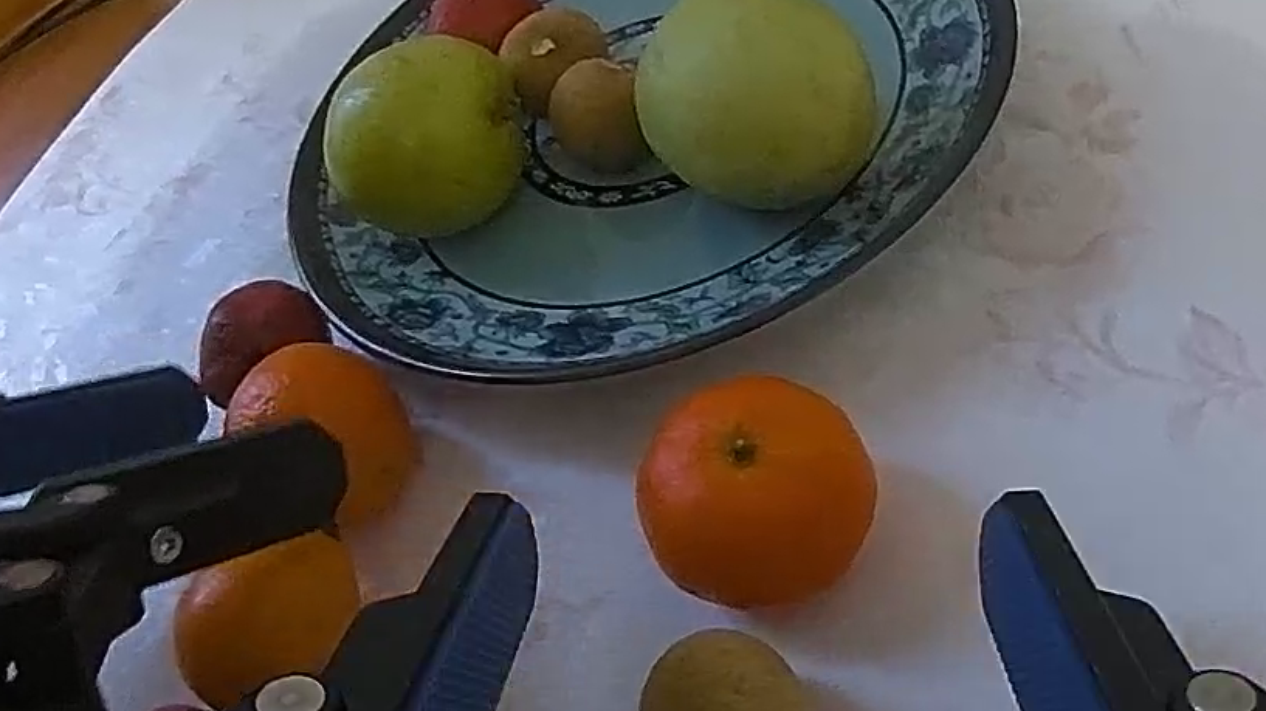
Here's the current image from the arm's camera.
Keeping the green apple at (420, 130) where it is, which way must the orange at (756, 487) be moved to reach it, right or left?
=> left
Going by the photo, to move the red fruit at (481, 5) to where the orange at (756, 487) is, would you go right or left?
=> right
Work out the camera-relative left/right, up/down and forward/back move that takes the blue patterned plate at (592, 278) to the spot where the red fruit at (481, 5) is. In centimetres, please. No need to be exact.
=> left: 4, up: 7 and forward: 3
